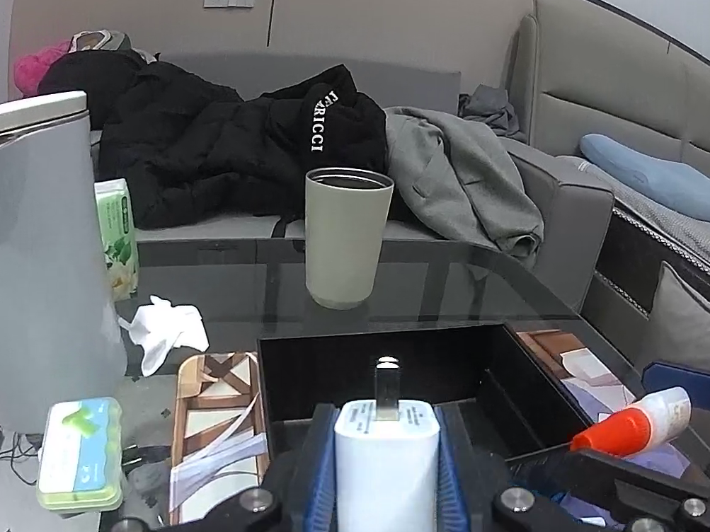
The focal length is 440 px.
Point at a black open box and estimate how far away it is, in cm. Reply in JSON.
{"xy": [320, 382], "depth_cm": 28.1}
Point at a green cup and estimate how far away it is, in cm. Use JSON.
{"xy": [347, 237], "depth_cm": 40.0}
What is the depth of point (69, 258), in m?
0.228
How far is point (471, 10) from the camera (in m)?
1.272
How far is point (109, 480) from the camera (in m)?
0.183
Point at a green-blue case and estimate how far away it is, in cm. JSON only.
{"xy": [81, 457], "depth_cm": 18.8}
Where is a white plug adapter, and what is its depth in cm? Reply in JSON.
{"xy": [385, 487], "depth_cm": 10.0}
